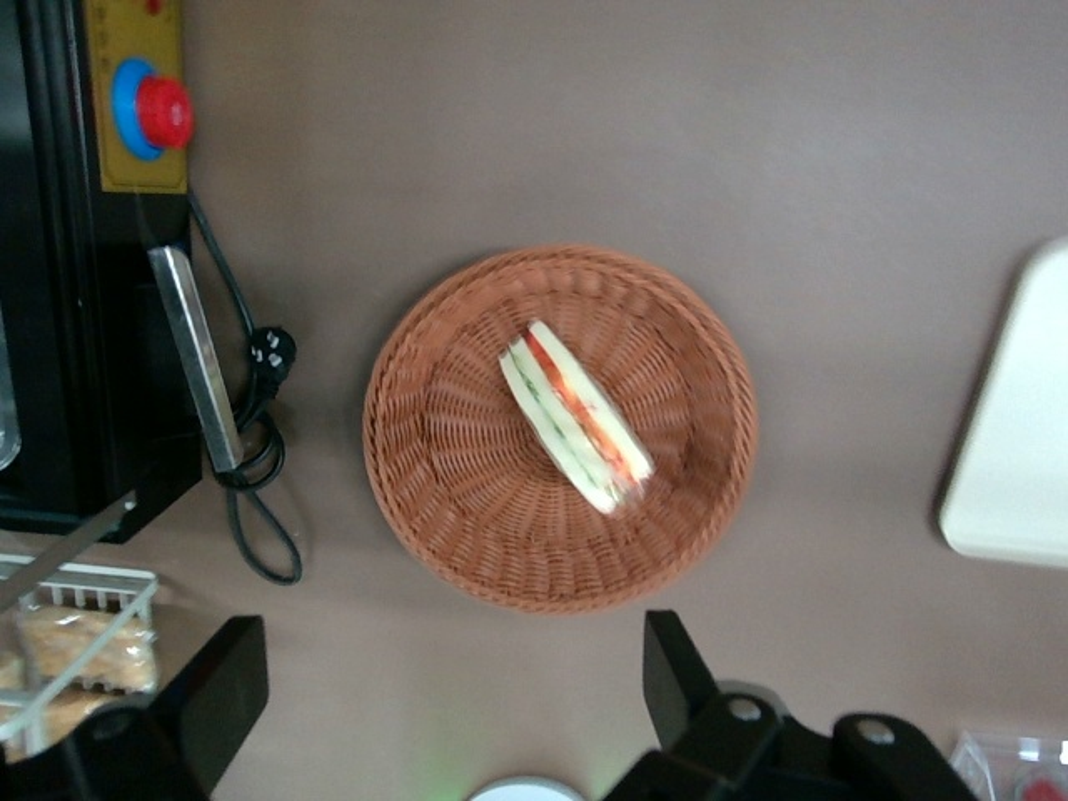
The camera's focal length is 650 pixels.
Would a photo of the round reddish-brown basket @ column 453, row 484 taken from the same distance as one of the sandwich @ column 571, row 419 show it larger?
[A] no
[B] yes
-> B
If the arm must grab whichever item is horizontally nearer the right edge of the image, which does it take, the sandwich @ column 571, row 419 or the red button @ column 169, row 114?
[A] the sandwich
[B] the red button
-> A
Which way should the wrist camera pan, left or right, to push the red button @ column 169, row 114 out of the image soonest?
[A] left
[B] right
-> B
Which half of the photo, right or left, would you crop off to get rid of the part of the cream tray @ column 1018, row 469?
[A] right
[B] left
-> A
